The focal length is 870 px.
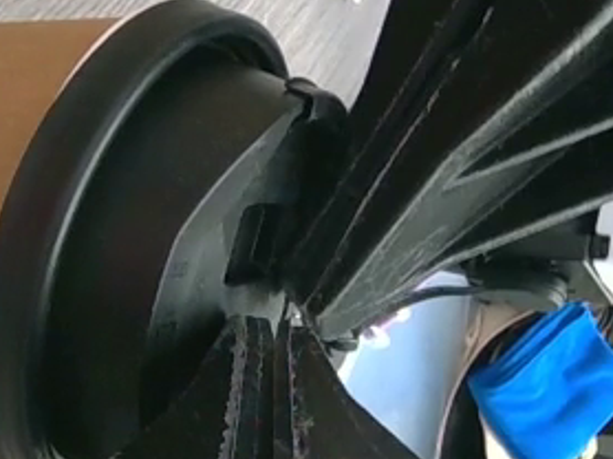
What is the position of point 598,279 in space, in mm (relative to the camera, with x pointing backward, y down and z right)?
(-461, 26, 154)

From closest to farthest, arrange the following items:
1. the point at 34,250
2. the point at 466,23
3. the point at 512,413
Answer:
the point at 34,250
the point at 466,23
the point at 512,413

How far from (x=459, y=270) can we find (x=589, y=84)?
382mm

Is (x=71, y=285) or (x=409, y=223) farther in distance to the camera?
(x=409, y=223)

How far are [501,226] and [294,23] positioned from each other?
25.0cm

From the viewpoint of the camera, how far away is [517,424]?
2.911 ft

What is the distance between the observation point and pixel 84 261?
11.8 cm

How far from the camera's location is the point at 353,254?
0.150 m

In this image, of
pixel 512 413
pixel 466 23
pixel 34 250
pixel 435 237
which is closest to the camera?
pixel 34 250

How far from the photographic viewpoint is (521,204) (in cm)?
17.1

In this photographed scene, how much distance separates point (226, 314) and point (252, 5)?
0.793 feet

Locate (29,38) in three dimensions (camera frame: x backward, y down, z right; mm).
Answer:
(-138, -31, -45)

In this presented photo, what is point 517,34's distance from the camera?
0.130 metres

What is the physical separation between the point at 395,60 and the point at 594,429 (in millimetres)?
855

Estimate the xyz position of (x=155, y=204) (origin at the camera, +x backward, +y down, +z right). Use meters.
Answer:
(-0.120, -0.004, -0.021)

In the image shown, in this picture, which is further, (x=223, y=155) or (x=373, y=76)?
(x=373, y=76)

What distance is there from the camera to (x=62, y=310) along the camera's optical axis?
0.389 feet

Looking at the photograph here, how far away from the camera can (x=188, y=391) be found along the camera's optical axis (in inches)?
4.12

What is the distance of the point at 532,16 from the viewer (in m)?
0.129

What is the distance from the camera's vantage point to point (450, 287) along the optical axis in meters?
0.529

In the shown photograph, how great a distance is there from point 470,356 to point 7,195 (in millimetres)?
826

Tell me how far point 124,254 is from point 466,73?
0.196ft

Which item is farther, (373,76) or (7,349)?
(373,76)
